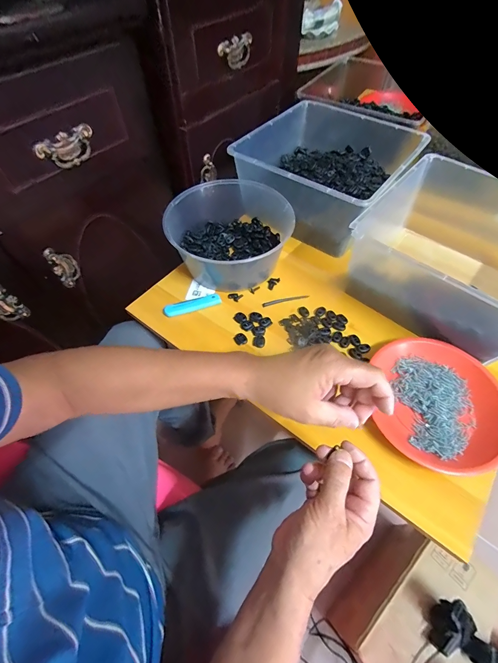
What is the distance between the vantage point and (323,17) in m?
1.158

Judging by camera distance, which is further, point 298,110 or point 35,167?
point 298,110

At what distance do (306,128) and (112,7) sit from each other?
18.37 inches

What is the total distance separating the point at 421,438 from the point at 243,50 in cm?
72.7

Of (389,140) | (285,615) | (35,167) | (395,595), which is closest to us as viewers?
(285,615)

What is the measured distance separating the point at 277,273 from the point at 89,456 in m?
0.444

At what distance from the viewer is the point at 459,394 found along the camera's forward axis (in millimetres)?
442

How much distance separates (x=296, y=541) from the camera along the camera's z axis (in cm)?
27.1

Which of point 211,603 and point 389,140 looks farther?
point 389,140

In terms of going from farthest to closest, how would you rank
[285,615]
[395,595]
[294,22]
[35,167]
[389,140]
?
[389,140], [294,22], [395,595], [35,167], [285,615]

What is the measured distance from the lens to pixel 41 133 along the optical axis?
0.417 meters

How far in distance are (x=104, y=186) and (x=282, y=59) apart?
477 mm

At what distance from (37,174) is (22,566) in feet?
1.554

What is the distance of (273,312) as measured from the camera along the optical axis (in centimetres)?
54.0

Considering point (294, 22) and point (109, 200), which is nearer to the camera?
point (109, 200)

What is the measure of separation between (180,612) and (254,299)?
17.82 inches

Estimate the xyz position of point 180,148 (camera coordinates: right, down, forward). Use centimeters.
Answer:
(-13.5, -35.9, 59.5)

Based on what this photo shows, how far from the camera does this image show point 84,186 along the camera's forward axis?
1.586ft

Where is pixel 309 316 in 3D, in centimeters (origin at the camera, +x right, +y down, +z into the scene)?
(10.6, -2.6, 53.4)

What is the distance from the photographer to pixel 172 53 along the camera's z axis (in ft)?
1.556

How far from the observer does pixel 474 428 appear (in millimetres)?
422

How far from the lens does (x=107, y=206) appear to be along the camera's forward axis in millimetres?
560

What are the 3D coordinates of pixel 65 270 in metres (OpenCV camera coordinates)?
(-0.337, -0.113, 0.559)
